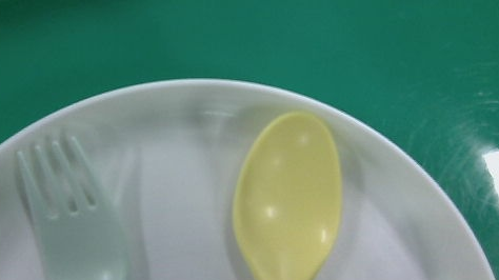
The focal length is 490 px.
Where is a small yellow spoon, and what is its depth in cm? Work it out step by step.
Location: (286, 215)
Edges: (233, 220), (339, 220)
Size in pixels = 339 − 233 = 106 px
Actual size ≈ 3.2 cm
Distance from the camera = focal length × actual size / size in pixels = 490 × 3.2 / 106 = 14.8 cm
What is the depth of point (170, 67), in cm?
16.0
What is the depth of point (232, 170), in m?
0.154
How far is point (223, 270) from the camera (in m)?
0.155
